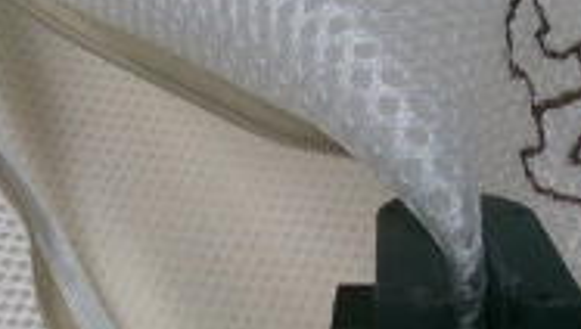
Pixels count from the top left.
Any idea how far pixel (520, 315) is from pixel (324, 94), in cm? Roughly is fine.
5 cm.
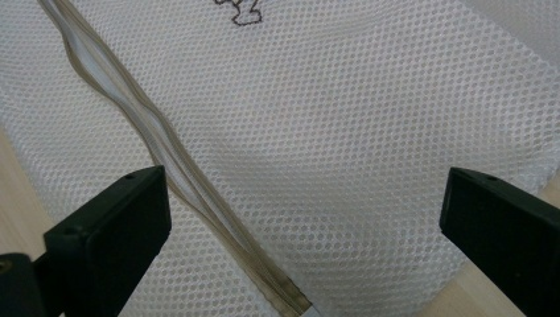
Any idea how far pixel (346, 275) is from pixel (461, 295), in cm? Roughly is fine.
6 cm.
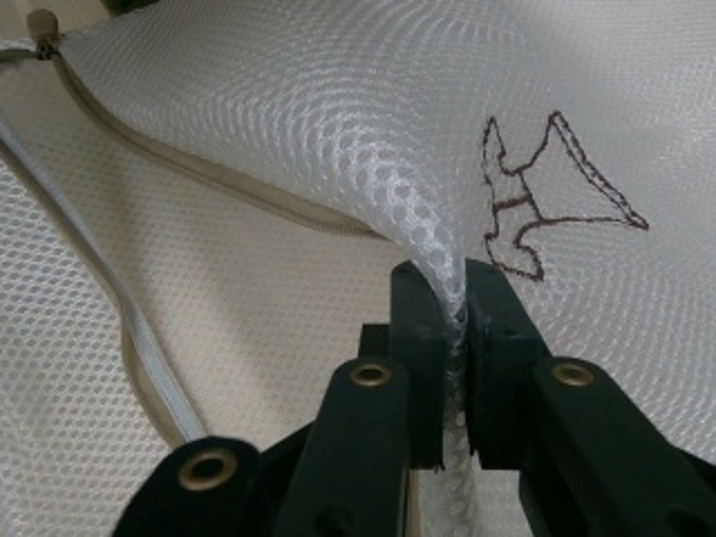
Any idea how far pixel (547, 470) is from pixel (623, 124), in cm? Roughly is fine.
21 cm.
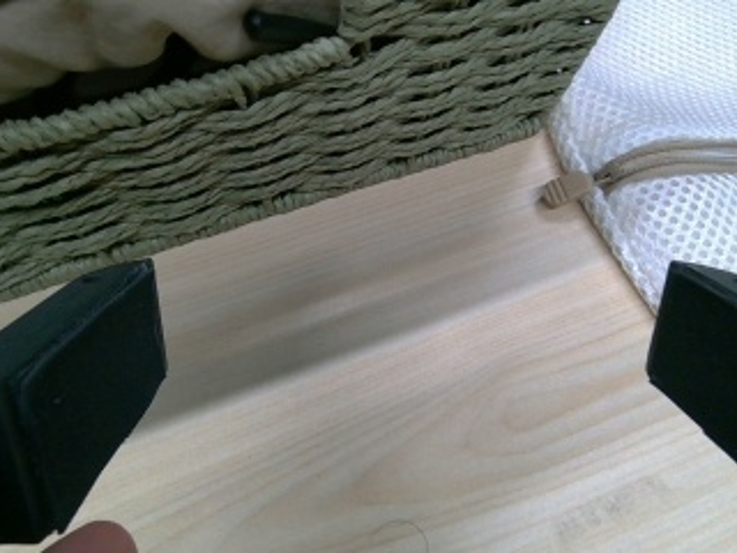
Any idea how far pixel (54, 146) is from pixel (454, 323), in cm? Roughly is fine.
12 cm.
